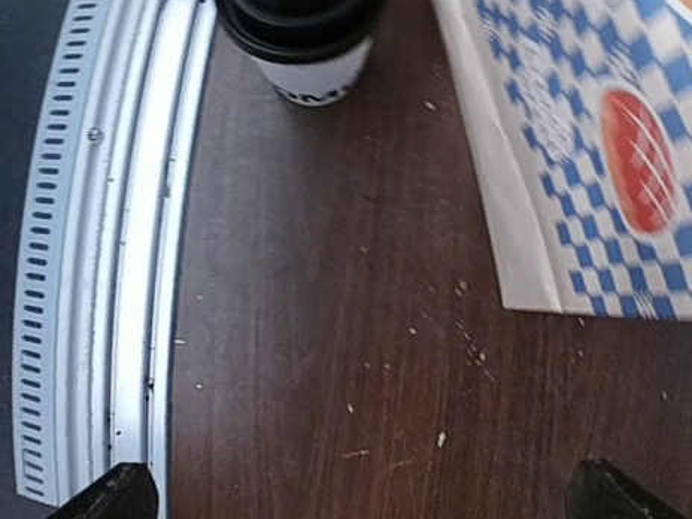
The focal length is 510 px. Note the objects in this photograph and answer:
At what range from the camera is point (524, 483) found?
319 millimetres

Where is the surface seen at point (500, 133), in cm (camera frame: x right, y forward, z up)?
(8.1, 25.3, 6.6)

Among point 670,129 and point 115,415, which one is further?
point 115,415

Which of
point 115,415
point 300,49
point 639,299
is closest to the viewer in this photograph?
point 639,299

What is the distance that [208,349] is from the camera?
320 mm

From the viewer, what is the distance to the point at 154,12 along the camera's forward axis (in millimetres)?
326

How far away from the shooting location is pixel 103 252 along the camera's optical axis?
1.049ft

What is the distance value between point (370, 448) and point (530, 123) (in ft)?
0.736

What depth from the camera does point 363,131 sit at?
32.5 centimetres

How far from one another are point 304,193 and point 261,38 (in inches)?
4.88

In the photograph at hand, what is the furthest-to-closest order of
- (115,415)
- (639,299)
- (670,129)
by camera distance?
(115,415), (639,299), (670,129)

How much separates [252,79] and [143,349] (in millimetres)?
197

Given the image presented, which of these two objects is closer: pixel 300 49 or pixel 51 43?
pixel 300 49

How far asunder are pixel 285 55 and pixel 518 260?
0.548 feet

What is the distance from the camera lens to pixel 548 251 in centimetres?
23.7

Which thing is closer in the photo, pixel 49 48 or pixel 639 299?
pixel 639 299

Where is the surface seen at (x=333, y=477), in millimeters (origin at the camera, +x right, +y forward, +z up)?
(-9, 318, -146)

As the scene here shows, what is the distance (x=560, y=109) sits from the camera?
18.4cm

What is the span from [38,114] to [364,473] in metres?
0.349

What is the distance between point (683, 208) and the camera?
0.427 ft

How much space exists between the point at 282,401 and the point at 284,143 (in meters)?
0.168

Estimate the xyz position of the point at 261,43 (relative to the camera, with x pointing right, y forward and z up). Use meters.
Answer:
(-0.039, 0.217, 0.099)

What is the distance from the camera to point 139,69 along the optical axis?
12.75 inches
